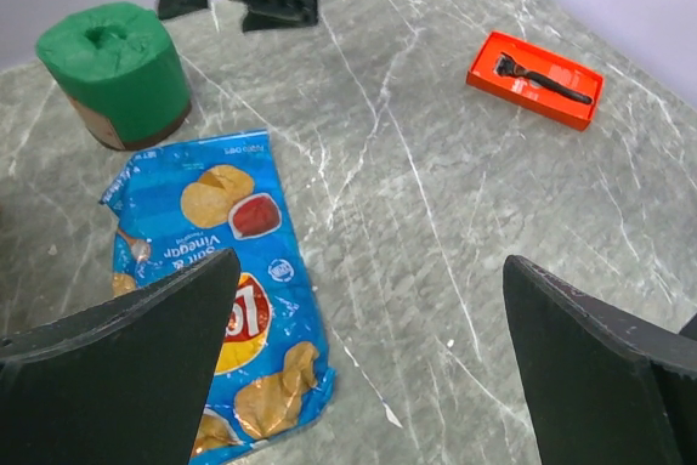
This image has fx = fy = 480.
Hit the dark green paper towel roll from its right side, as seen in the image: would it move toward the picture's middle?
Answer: no
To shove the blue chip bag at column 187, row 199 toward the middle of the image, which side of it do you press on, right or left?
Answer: left
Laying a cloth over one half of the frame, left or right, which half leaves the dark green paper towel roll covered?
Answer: left
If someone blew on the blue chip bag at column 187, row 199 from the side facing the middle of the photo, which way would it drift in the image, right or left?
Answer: left
